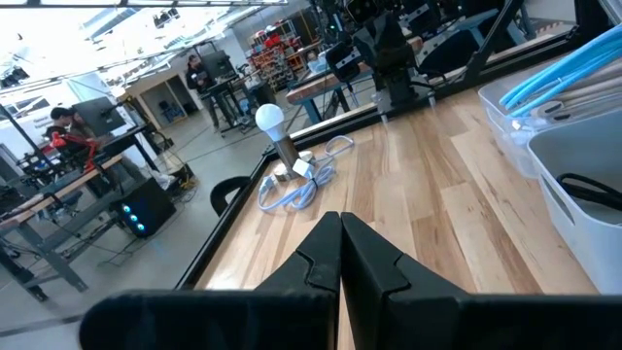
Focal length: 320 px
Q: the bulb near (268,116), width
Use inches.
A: Looks like 2.2 inches.
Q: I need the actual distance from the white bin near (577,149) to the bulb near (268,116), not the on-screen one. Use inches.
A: Roughly 19.9 inches in a straight line.
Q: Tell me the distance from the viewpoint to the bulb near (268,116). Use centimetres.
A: The bulb near (268,116) sits about 64.8 centimetres away.
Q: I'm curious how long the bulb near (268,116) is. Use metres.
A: It measures roughly 0.077 metres.
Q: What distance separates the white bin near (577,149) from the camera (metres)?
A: Somewhere near 0.276 metres.
